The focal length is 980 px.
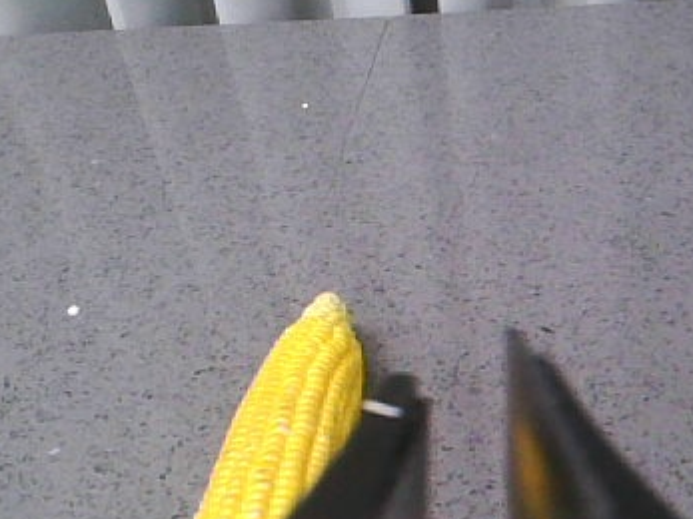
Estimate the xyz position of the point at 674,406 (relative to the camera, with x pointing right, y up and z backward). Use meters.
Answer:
(0.131, -0.059, -0.389)

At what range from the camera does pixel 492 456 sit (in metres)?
0.39

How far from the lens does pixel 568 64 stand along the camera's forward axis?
63.4 cm

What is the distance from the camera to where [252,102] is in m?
0.65

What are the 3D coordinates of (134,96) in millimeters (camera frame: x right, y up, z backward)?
(-144, 112, -687)

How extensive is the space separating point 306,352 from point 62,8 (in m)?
0.54

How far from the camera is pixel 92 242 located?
1.803 ft

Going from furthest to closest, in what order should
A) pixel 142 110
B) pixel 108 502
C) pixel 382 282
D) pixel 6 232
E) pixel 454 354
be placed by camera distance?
1. pixel 142 110
2. pixel 6 232
3. pixel 382 282
4. pixel 454 354
5. pixel 108 502

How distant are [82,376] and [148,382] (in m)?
0.03

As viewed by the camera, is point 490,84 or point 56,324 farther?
point 490,84

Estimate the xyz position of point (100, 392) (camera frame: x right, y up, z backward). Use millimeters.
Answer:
(-106, -57, -452)

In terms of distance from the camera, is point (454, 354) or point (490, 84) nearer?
point (454, 354)

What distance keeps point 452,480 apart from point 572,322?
0.10 metres

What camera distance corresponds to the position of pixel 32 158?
0.64 m

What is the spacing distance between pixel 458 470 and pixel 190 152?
305mm

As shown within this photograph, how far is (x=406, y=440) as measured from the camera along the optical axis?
95 millimetres

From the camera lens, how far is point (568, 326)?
0.44 metres

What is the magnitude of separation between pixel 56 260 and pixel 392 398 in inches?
17.87

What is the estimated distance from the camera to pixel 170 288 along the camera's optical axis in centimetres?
50.6

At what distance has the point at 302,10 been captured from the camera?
791mm

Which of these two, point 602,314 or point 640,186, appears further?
point 640,186

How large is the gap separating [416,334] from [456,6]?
37.9 cm

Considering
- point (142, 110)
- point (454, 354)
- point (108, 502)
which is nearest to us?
point (108, 502)
